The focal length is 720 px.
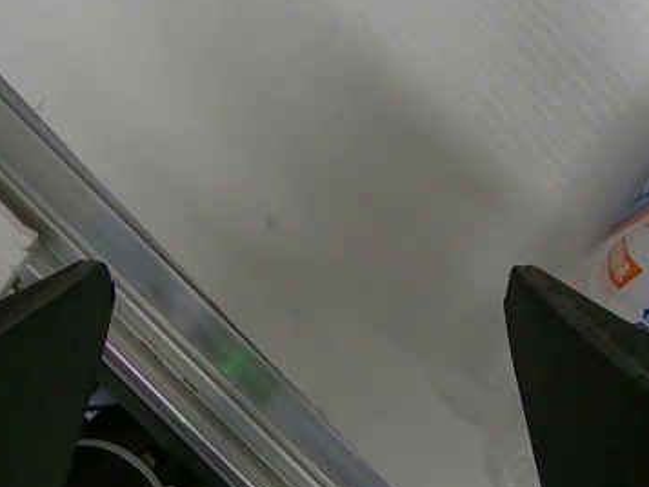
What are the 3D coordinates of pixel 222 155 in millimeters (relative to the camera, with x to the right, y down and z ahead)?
(-40, -35, 283)

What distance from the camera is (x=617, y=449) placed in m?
0.092

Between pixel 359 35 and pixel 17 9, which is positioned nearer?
pixel 359 35

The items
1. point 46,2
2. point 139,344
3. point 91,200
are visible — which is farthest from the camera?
point 139,344

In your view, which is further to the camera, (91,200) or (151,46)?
(91,200)

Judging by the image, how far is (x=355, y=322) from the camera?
0.290m

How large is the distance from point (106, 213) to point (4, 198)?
0.059m

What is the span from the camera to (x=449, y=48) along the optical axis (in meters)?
0.244

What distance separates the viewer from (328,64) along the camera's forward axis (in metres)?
0.258

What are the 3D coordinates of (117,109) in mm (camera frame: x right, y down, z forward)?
(-85, -55, 291)

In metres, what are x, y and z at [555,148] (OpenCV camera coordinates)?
(0.080, -0.033, 0.244)

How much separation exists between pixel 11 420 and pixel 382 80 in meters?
0.182

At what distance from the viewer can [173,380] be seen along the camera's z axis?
343 millimetres

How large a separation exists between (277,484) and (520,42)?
0.227 m

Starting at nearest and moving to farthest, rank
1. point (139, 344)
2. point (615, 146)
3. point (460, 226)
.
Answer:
point (615, 146)
point (460, 226)
point (139, 344)

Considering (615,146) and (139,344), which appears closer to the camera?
(615,146)

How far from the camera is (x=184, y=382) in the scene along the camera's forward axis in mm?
343

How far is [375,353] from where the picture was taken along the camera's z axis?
292 mm

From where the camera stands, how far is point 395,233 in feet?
0.893

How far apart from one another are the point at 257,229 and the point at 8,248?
0.124 meters

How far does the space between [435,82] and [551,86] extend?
0.040 m

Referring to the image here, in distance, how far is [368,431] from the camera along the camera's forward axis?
0.305 meters

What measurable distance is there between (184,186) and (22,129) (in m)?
0.094
